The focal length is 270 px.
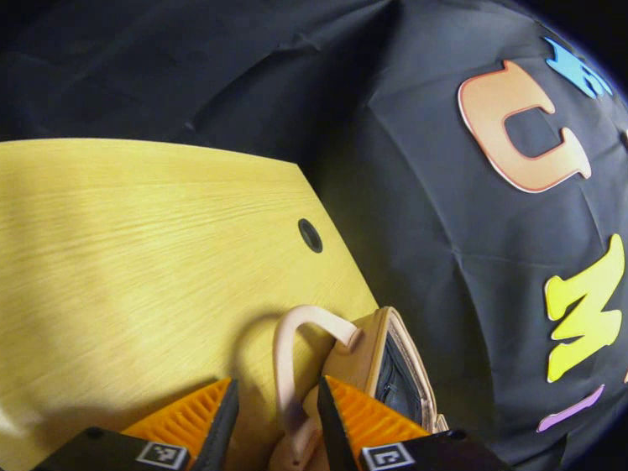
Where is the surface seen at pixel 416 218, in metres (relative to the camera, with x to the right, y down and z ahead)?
(0.165, -0.034, 0.405)

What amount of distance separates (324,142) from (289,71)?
164mm

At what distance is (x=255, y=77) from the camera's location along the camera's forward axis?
0.387 m

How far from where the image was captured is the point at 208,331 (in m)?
0.131

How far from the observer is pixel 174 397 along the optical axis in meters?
0.090

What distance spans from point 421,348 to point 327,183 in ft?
1.290

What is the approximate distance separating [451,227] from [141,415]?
449 millimetres

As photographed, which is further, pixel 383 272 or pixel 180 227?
pixel 383 272

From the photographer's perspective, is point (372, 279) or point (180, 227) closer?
point (180, 227)

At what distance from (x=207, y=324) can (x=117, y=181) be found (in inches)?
4.30

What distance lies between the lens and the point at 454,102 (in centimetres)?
34.5

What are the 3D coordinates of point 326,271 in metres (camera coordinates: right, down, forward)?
(0.015, 0.049, 0.320)

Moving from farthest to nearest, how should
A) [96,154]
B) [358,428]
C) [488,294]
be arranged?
1. [488,294]
2. [96,154]
3. [358,428]

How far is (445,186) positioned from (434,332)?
0.970 feet

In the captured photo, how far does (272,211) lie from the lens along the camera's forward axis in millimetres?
267

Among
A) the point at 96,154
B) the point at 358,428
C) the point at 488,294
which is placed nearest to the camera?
the point at 358,428

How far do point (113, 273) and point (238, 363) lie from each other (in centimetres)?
9.3

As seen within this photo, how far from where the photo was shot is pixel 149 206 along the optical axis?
0.445ft

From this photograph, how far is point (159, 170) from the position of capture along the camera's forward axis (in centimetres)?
15.6

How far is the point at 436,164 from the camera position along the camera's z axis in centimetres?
37.8

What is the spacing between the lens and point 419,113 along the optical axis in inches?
14.37

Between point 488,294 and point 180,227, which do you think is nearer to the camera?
point 180,227

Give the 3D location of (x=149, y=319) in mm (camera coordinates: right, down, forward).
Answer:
(-78, 44, 103)
